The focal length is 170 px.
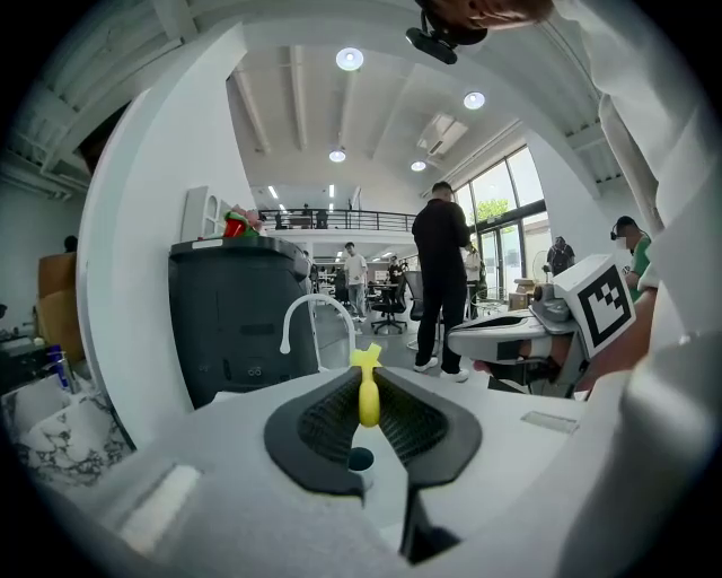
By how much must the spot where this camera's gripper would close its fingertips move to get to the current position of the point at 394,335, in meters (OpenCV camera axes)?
(0.466, 0.767, 2.451)

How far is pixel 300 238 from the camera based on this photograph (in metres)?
5.40

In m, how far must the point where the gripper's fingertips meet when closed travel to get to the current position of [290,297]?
0.57

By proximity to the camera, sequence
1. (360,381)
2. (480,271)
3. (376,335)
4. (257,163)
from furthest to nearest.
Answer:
(257,163), (480,271), (376,335), (360,381)

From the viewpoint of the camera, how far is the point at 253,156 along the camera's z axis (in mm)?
4211

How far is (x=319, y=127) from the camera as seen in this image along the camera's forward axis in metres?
3.74

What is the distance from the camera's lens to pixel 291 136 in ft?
12.84

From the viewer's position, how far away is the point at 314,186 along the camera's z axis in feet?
17.19

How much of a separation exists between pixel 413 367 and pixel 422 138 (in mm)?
5930

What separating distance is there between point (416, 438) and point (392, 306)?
111.32 inches

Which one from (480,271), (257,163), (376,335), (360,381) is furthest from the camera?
(257,163)

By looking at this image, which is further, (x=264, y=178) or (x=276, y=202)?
(x=276, y=202)

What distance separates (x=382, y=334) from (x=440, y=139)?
5284 millimetres

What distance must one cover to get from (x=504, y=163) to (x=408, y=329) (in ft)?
17.77

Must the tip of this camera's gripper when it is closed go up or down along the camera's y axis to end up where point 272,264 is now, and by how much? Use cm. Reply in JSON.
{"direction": "up", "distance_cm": 12.0}

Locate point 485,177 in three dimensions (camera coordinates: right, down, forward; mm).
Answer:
(3936, -3415, 4282)

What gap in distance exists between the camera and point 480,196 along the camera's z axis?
186.53 inches

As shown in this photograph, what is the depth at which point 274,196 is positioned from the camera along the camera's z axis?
5.18 meters

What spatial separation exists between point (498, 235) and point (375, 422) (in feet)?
19.98

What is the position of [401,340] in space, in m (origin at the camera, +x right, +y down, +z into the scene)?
(0.539, 0.829, 2.365)

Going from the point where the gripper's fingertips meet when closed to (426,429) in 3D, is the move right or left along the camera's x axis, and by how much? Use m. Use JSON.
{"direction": "right", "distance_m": 0.019}

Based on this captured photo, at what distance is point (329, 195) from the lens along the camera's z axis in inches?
220.83

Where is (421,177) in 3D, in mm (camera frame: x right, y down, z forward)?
(2297, -4221, 5982)

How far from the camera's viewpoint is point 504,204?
3.85 m

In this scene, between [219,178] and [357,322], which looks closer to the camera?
[219,178]

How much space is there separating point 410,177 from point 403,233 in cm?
223.7

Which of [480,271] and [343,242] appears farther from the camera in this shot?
[343,242]
